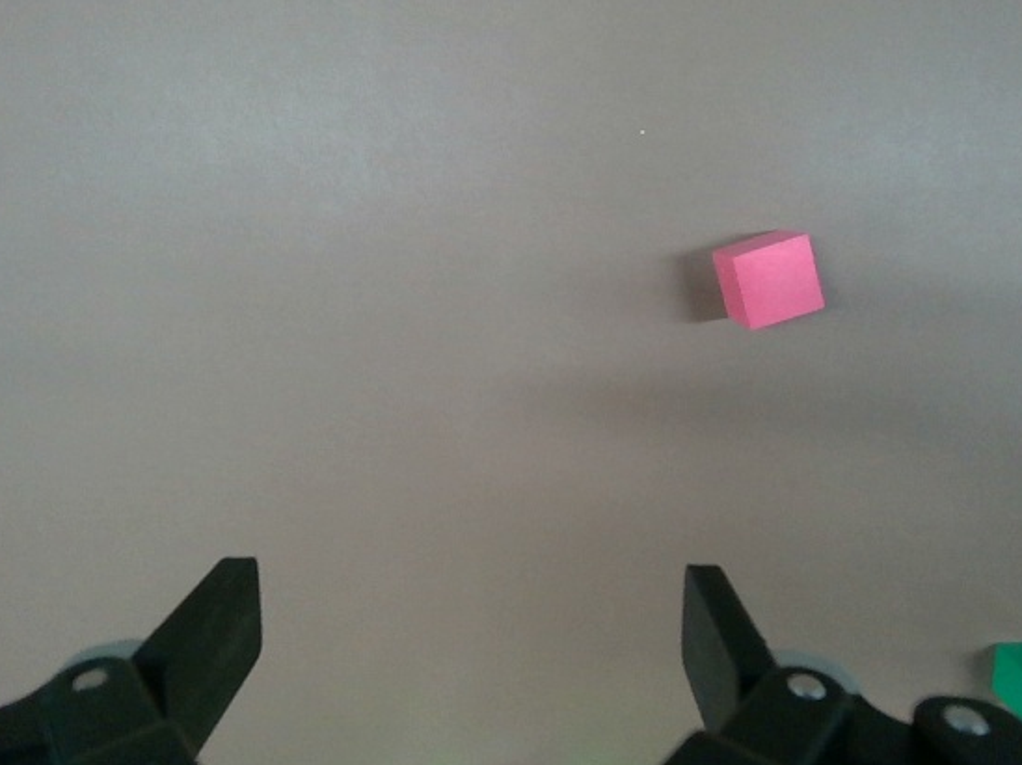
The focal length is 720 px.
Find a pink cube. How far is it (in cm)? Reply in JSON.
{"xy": [769, 285], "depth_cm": 54.7}
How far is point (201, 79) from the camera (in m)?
0.578
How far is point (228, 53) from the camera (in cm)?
57.4
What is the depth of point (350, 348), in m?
0.618
